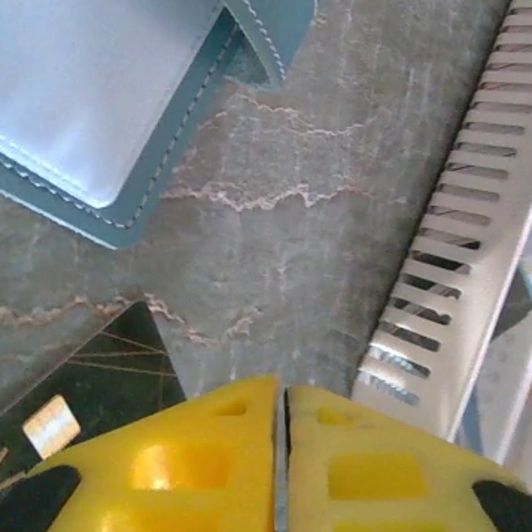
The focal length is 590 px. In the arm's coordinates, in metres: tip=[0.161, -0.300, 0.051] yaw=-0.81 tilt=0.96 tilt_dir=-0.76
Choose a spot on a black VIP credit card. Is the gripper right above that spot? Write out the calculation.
Black VIP credit card: at (116, 380)
Where the gripper would land: (116, 332)
Gap right in the picture ≈ -0.001 m
Gap up in the picture ≈ -0.011 m
Picture right, in the arm's axes = (cos(yaw), sin(yaw)) = (cos(-0.81), sin(-0.81)) = (0.689, -0.724)
Picture up, in the arm's axes = (-sin(yaw), cos(yaw)) = (0.724, 0.689)
Move = gap right × picture right + gap up × picture up = -0.001 × (0.689, -0.724) + (-0.011) × (0.724, 0.689) = (-0.009, -0.007) m
Target = tip + move = (0.161, -0.300) + (-0.009, -0.007) = (0.152, -0.307) m
Distance to move = √((-0.009)² + (-0.007)²) = 0.011 m
Lined up (within 0.02 m)? 0.011 < 0.02, so yes
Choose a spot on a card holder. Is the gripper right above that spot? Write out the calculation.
Card holder: at (35, 11)
Where the gripper would land: (116, 332)
Gap right in the picture ≈ -0.009 m
Gap up in the picture ≈ 0.061 m
Picture right, in the arm's axes = (cos(yaw), sin(yaw)) = (cos(-0.81), sin(-0.81)) = (0.689, -0.724)
Picture up, in the arm's axes = (-sin(yaw), cos(yaw)) = (0.724, 0.689)
Move = gap right × picture right + gap up × picture up = -0.009 × (0.689, -0.724) + 0.061 × (0.724, 0.689) = (0.038, 0.049) m
Target = tip + move = (0.161, -0.300) + (0.038, 0.049) = (0.199, -0.251) m
Distance to move = √(0.038² + 0.049²) = 0.062 m
Lined up (within 0.02 m)? 0.062 ≥ 0.02, so no
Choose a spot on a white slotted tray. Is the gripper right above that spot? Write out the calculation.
White slotted tray: at (422, 364)
Where the gripper would land: (116, 332)
Gap right in the picture ≈ 0.098 m
Gap up in the picture ≈ -0.060 m
Picture right, in the arm's axes = (cos(yaw), sin(yaw)) = (cos(-0.81), sin(-0.81)) = (0.689, -0.724)
Picture up, in the arm's axes = (-sin(yaw), cos(yaw)) = (0.724, 0.689)
Move = gap right × picture right + gap up × picture up = 0.098 × (0.689, -0.724) + (-0.060) × (0.724, 0.689) = (0.024, -0.112) m
Target = tip + move = (0.161, -0.300) + (0.024, -0.112) = (0.185, -0.412) m
Distance to move = √(0.024² + (-0.112)²) = 0.115 m
Lined up (within 0.02 m)? 0.115 ≥ 0.02, so no
